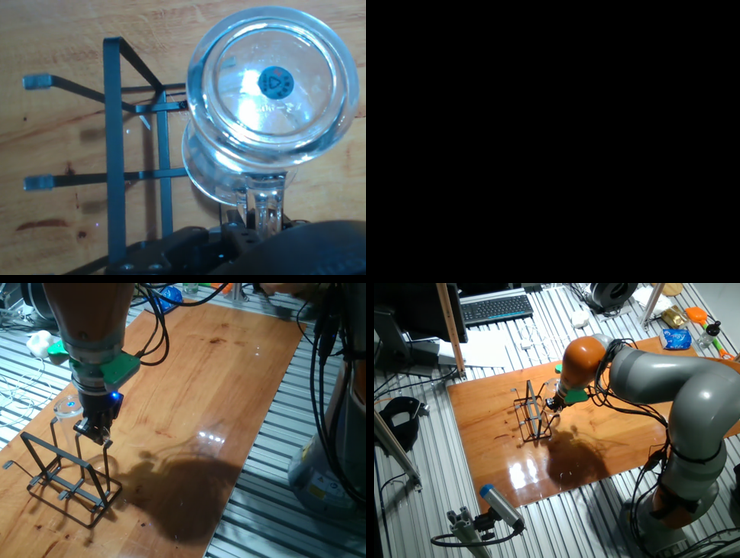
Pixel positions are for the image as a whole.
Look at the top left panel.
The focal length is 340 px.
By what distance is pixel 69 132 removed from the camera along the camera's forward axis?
1.377 feet

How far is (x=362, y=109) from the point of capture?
0.372m

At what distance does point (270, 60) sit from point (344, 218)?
28.0 cm

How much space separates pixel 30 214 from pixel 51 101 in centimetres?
13.5

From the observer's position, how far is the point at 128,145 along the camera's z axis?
0.405 meters

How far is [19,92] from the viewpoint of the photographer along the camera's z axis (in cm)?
43.5

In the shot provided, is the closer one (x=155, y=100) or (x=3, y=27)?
(x=155, y=100)

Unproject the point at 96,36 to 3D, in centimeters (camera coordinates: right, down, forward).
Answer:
(-10.6, -12.4, 42.8)

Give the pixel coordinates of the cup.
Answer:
(273, 91)

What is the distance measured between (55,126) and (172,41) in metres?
0.174

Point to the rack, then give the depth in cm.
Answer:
[117,137], 23.5 cm

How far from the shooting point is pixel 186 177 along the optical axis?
390mm

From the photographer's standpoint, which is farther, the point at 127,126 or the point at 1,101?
the point at 1,101

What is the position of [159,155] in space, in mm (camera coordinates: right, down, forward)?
(-28, 21, 398)

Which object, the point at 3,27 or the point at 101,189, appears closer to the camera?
the point at 101,189

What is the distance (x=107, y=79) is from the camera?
0.242 m

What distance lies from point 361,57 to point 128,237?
32.9 centimetres

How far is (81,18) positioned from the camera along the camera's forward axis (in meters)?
0.434

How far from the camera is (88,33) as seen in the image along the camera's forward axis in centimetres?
43.0
